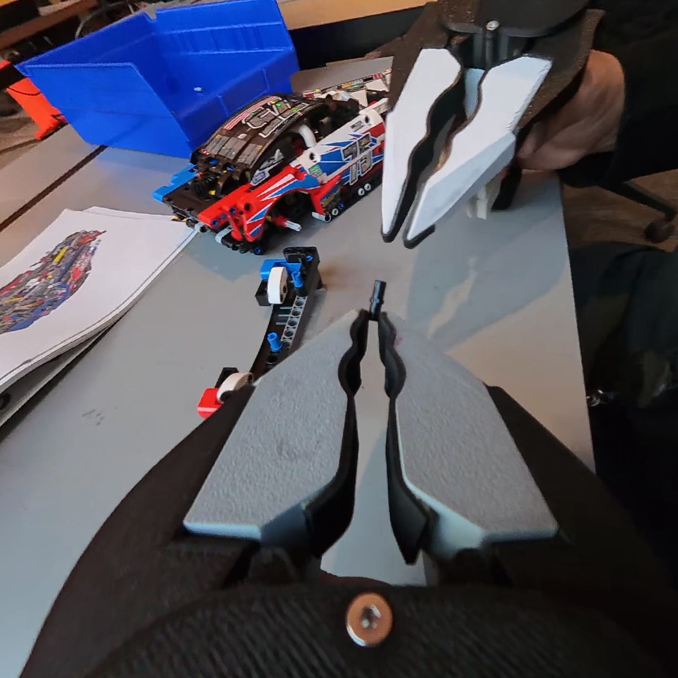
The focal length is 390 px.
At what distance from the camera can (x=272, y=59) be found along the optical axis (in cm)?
50.0

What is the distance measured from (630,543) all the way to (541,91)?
0.183 meters

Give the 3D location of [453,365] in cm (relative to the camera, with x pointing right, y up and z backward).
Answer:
(3.2, -0.8, -10.0)

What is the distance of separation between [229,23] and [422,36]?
47.6cm

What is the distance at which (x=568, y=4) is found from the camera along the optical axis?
0.558ft

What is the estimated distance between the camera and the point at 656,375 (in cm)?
16.4

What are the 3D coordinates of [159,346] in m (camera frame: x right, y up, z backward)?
(-0.120, -0.008, -0.279)

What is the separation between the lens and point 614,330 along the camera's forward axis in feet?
0.748

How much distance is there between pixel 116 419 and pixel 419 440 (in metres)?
0.225

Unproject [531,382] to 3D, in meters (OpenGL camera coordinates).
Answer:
(0.100, -0.024, -0.187)

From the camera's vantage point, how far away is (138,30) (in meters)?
0.636

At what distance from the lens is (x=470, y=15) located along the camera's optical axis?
189 mm

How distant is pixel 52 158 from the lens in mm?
611

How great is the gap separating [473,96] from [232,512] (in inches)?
9.21

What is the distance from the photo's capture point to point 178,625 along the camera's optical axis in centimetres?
5.0

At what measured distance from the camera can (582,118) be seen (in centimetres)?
22.5
